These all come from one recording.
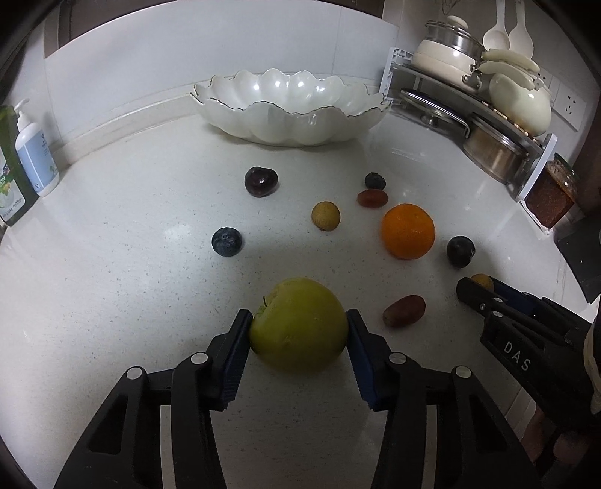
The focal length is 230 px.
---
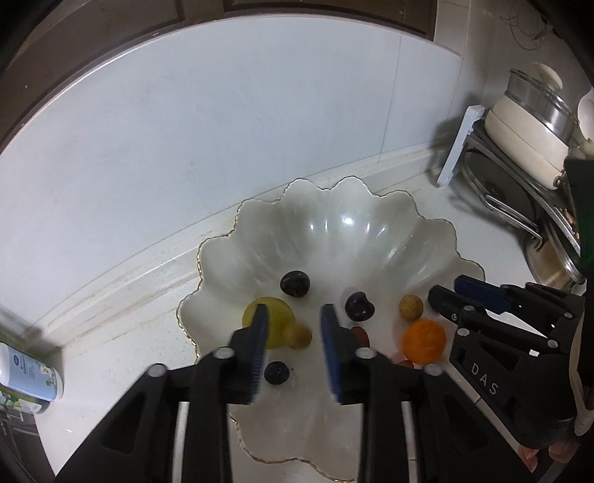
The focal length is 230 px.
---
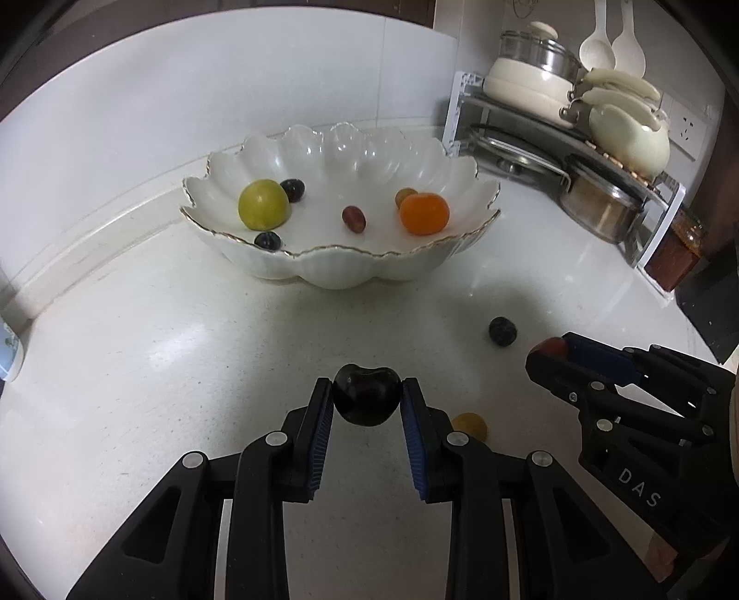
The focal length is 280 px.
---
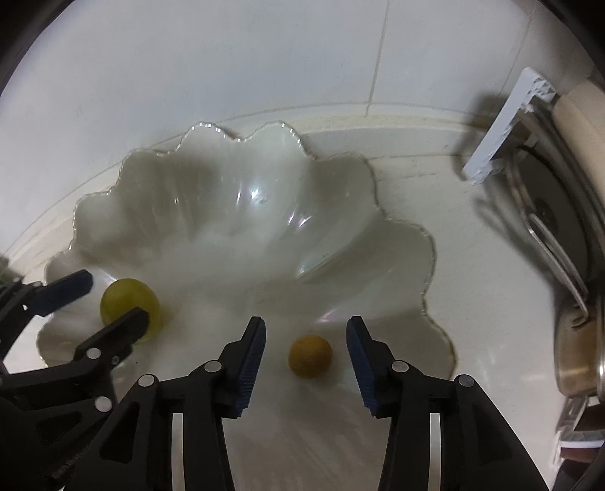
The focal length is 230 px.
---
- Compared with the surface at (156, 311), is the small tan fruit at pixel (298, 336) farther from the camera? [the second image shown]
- no
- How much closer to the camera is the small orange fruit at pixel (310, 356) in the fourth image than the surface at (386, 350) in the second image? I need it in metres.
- 0.072 meters
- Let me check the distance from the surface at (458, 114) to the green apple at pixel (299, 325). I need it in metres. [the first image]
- about 0.574 meters
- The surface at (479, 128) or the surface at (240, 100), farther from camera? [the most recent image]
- the surface at (479, 128)
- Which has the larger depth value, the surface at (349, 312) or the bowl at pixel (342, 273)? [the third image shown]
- the surface at (349, 312)
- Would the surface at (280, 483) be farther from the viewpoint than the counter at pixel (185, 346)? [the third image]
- no
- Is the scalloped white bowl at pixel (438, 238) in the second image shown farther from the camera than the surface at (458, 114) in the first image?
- no
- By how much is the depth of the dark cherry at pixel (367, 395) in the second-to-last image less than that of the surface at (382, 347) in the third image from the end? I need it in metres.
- 0.093 meters
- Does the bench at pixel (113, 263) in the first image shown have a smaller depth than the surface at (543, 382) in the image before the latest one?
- no
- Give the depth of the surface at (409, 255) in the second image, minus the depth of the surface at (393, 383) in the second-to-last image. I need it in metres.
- 0.124 meters
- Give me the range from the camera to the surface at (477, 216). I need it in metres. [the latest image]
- about 0.205 meters
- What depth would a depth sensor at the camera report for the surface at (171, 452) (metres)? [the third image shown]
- about 0.126 meters
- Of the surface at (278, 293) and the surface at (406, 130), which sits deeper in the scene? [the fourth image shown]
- the surface at (406, 130)
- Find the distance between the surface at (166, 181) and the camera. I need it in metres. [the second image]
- about 0.173 meters
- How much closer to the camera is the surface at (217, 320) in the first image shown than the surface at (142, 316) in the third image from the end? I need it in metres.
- 0.098 meters
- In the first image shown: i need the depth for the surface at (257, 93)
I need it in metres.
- about 0.344 meters
